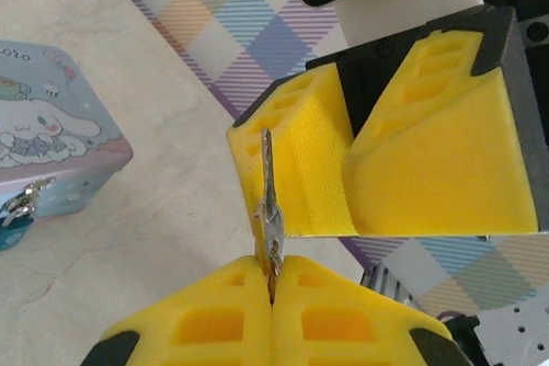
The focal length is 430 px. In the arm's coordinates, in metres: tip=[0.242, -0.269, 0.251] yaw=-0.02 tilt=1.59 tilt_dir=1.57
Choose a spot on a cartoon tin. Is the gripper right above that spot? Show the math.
Cartoon tin: at (1, 119)
Spot straight below the gripper: (272, 283)
Offset right in the image ~ -0.102 m
Offset up in the image ~ 0.186 m
Image right, in the arm's axes = (cos(yaw), sin(yaw)) = (cos(-0.02), sin(-0.02)) = (1.000, -0.020)
Image up, in the arm's axes = (-sin(yaw), cos(yaw)) = (0.020, 1.000)
Move = offset right * image right + offset up * image up = -0.102 * (1.000, -0.020) + 0.186 * (0.020, 1.000) = (-0.098, 0.188) m
Goal = tip + move = (0.242, -0.269) + (-0.098, 0.188) = (0.144, -0.081) m
Length of the move = sqrt((-0.098)**2 + 0.188**2) = 0.212 m
Lined up (within 0.02 m)? 0.212 >= 0.02, so no
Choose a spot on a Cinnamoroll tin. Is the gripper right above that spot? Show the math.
Cinnamoroll tin: at (22, 130)
Spot straight below the gripper: (272, 283)
Offset right in the image ~ -0.088 m
Offset up in the image ~ 0.189 m
Image right, in the arm's axes = (cos(yaw), sin(yaw)) = (cos(-0.02), sin(-0.02)) = (1.000, -0.020)
Image up, in the arm's axes = (-sin(yaw), cos(yaw)) = (0.020, 1.000)
Move = offset right * image right + offset up * image up = -0.088 * (1.000, -0.020) + 0.189 * (0.020, 1.000) = (-0.084, 0.191) m
Goal = tip + move = (0.242, -0.269) + (-0.084, 0.191) = (0.158, -0.078) m
Length of the move = sqrt((-0.084)**2 + 0.191**2) = 0.209 m
Lined up (within 0.02 m)? 0.209 >= 0.02, so no
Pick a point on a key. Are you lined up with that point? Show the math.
Key: at (269, 207)
Spot straight below the gripper: (272, 283)
Offset right in the image ~ -0.011 m
Offset up in the image ~ 0.005 m
Image right, in the arm's axes = (cos(yaw), sin(yaw)) = (cos(-0.02), sin(-0.02)) = (1.000, -0.020)
Image up, in the arm's axes = (-sin(yaw), cos(yaw)) = (0.020, 1.000)
Move = offset right * image right + offset up * image up = -0.011 * (1.000, -0.020) + 0.005 * (0.020, 1.000) = (-0.011, 0.005) m
Goal = tip + move = (0.242, -0.269) + (-0.011, 0.005) = (0.231, -0.264) m
Length of the move = sqrt((-0.011)**2 + 0.005**2) = 0.012 m
Lined up (within 0.02 m)? 0.012 < 0.02, so yes
